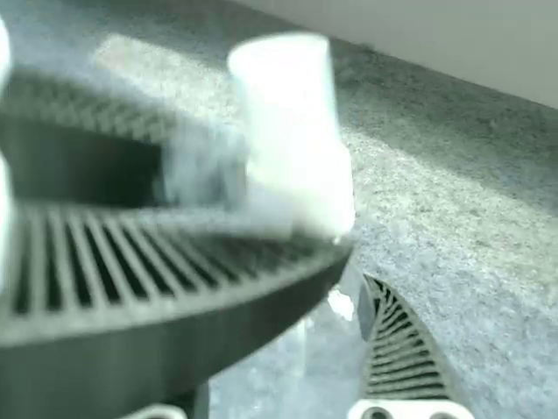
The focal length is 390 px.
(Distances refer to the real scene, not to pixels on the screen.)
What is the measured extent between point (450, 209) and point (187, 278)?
241 millimetres

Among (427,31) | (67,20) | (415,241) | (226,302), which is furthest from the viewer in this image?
(67,20)

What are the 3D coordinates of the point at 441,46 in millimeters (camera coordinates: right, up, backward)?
(167, 167, -404)

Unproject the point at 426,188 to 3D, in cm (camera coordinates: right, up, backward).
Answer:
(10.5, 1.5, -28.1)

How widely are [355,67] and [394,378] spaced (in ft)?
1.25

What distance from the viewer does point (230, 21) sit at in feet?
1.60

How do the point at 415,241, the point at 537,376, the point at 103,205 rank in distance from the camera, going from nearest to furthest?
the point at 103,205 < the point at 537,376 < the point at 415,241

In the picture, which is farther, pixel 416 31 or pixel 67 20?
pixel 67 20

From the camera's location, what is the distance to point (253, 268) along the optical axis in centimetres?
7.1

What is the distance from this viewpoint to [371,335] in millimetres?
99

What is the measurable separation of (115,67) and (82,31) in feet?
0.34

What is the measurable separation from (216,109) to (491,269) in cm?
24.5

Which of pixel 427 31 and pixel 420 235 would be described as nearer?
pixel 420 235

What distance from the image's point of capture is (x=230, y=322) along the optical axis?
6.2 cm

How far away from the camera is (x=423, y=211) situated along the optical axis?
10.37 inches

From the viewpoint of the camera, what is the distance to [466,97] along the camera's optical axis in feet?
1.24

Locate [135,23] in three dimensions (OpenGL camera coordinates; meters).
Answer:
(-0.169, 0.219, -0.471)

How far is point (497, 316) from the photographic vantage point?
0.21 metres

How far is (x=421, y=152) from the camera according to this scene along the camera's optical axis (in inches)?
12.25

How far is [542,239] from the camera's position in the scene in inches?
9.83

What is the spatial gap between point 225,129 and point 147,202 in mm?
237

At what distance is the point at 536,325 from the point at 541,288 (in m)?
0.03

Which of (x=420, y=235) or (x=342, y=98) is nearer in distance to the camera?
(x=420, y=235)
